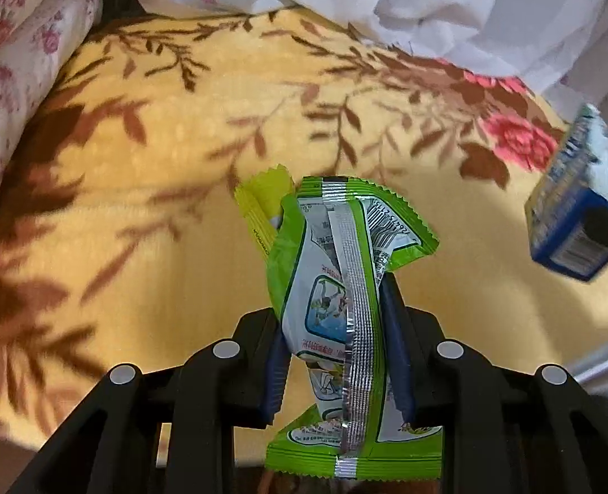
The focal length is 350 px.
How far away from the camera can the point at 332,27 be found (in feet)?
1.826

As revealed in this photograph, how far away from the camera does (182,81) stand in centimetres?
37.9

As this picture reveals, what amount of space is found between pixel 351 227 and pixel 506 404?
7.3cm

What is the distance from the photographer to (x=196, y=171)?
0.320 meters

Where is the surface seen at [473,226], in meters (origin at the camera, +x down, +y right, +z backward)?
(-0.019, 0.180, -0.339)

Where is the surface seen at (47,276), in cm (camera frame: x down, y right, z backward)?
(3.0, -20.0, -21.5)

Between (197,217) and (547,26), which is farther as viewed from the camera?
(547,26)

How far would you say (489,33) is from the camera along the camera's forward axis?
556mm

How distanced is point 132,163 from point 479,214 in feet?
1.261

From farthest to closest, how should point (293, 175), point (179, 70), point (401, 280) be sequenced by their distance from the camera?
point (179, 70)
point (293, 175)
point (401, 280)

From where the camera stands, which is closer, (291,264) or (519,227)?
(291,264)

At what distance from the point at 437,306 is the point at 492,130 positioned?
0.380m

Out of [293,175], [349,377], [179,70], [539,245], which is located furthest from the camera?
[179,70]

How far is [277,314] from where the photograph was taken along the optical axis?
103mm

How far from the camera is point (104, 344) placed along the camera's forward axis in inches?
7.57

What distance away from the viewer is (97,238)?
24.3 centimetres

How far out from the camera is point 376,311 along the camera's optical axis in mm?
103

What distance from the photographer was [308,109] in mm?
401

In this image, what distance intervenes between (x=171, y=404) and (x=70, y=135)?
14.61 inches

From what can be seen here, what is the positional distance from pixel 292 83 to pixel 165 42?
0.225m

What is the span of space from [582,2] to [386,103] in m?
0.604

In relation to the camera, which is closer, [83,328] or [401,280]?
[83,328]

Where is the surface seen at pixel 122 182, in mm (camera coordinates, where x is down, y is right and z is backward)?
(-56, -178, -300)
